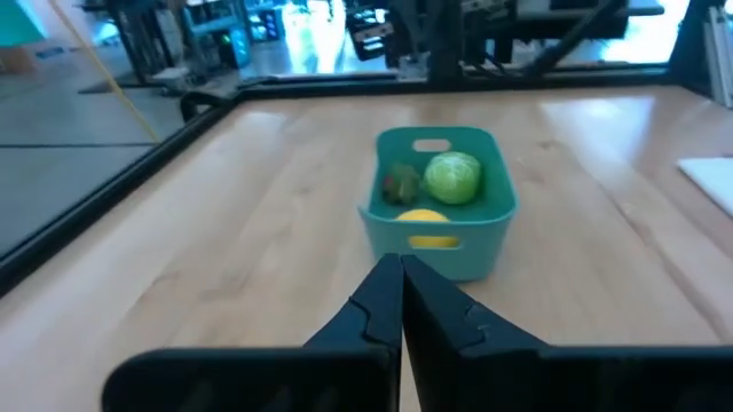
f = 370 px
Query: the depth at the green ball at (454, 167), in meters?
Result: roughly 0.32 meters
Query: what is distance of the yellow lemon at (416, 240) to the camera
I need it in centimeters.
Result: roughly 24 centimeters
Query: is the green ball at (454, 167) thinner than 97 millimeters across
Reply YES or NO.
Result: YES
